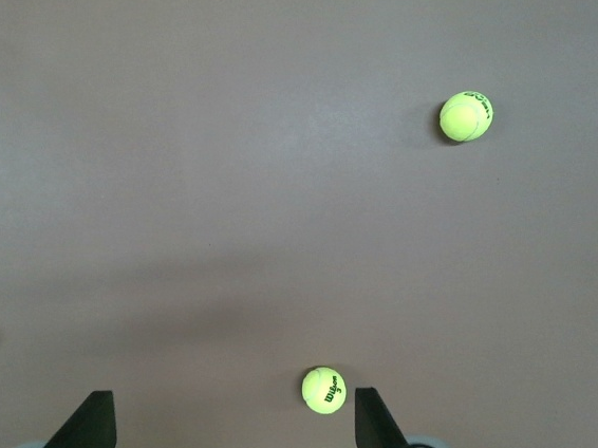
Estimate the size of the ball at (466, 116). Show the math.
True size: about 6.5 cm
Opposite edges: (466, 91), (466, 141)
Size in pixels = 141 - 91 = 50 px
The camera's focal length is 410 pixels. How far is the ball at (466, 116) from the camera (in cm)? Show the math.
Distance from the camera = focal length * true size / size in pixels = 410 * 6.5 / 50 = 53.3 cm
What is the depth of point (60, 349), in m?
0.678
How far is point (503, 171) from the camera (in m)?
0.605
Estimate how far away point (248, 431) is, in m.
0.691
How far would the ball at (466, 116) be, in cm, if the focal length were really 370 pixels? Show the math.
Distance from the camera = focal length * true size / size in pixels = 370 * 6.5 / 50 = 48.1 cm
